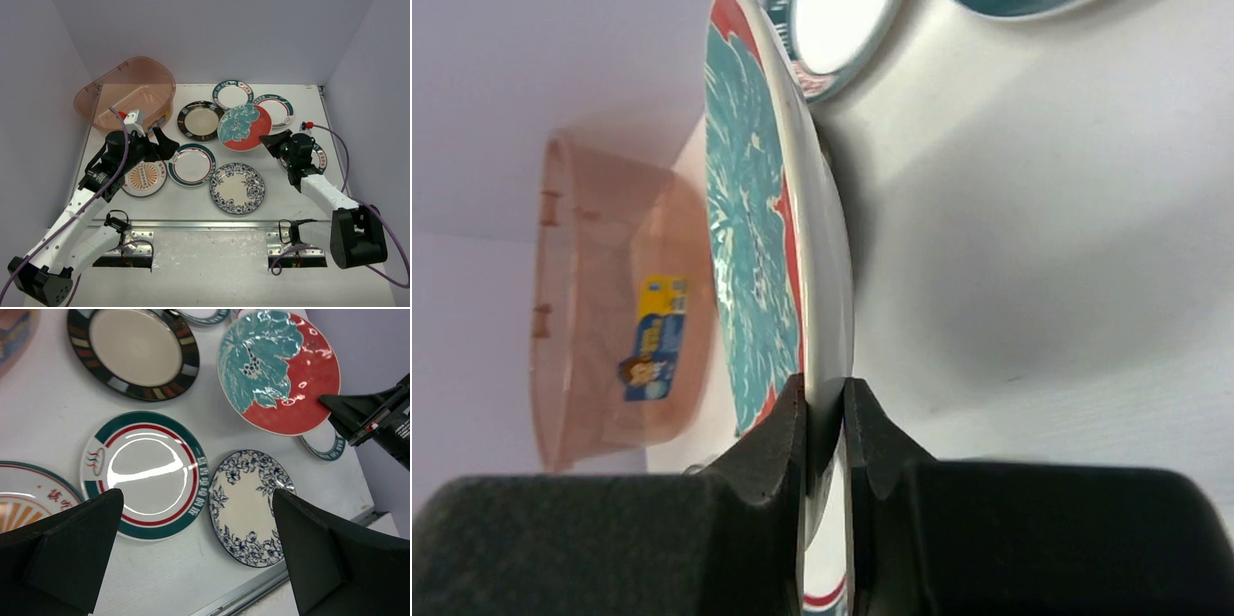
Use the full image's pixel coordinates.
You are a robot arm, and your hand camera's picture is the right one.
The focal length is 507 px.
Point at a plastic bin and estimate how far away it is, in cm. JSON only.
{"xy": [605, 308], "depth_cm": 48.6}
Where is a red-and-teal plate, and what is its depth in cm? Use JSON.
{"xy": [748, 217], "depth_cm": 24.0}
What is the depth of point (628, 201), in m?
0.53
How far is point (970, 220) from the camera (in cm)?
28.7
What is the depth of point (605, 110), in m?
0.60
